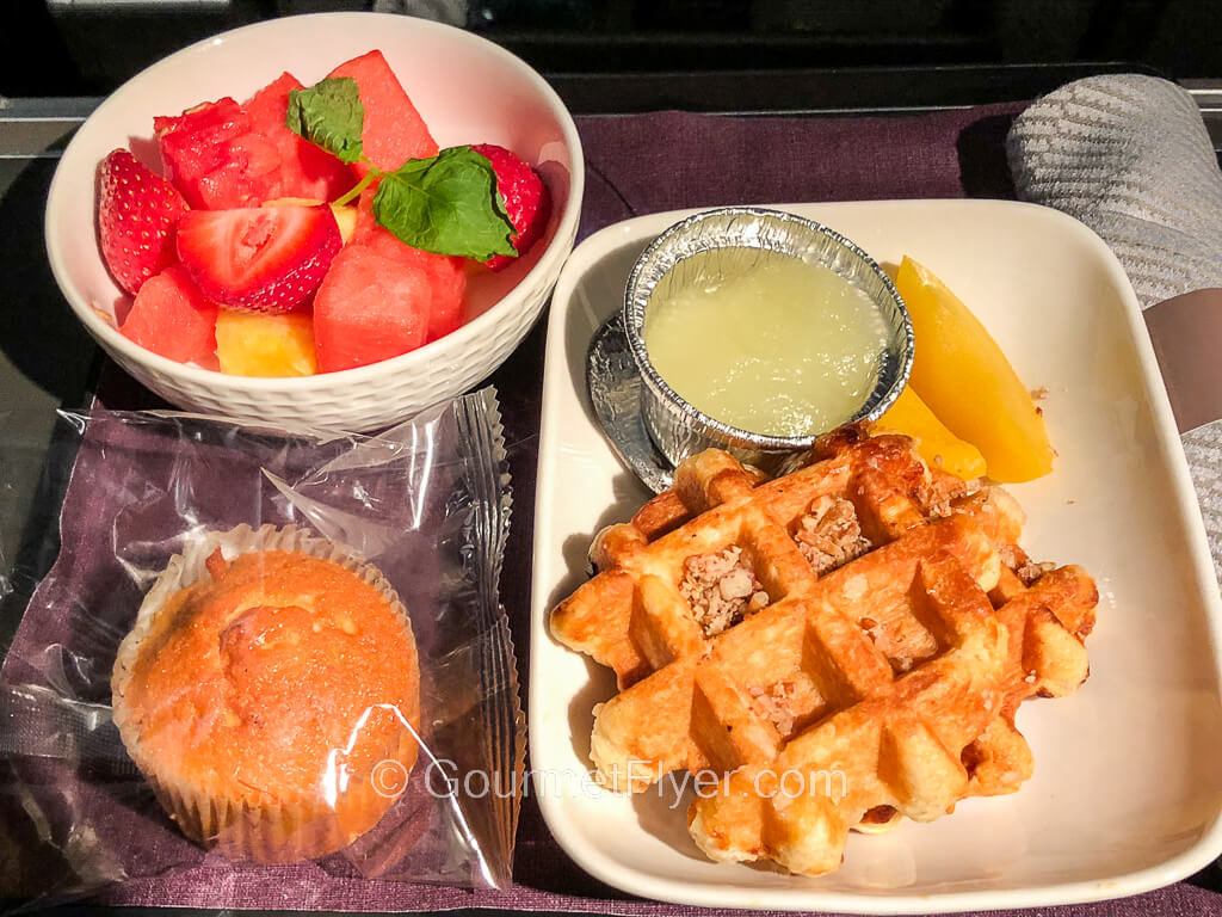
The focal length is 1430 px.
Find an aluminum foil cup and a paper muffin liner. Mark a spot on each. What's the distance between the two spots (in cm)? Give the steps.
Aluminum foil cup: at (767, 237), depth ≈ 30.5 cm
Paper muffin liner: at (236, 808), depth ≈ 25.9 cm
Offset across the image ≈ 15.0 cm
Depth offset = 30.5 - 25.9 = 4.6 cm
Total distance = sqrt(offset across the image^2 + depth offset^2) = sqrt(15.0^2 + 4.6^2) = 15.7 cm
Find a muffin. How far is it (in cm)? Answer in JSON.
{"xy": [270, 695], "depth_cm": 25.9}
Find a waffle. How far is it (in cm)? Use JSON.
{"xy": [822, 647], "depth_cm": 25.3}
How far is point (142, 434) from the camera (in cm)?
29.9
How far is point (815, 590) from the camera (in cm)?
25.7
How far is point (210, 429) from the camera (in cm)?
29.6
